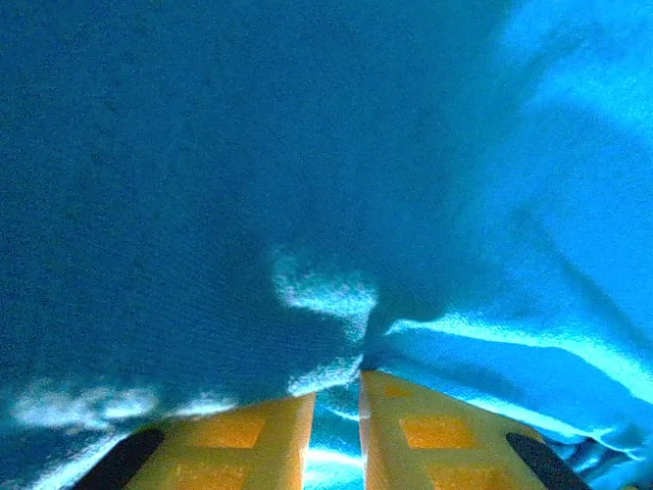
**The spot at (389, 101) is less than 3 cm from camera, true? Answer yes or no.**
No

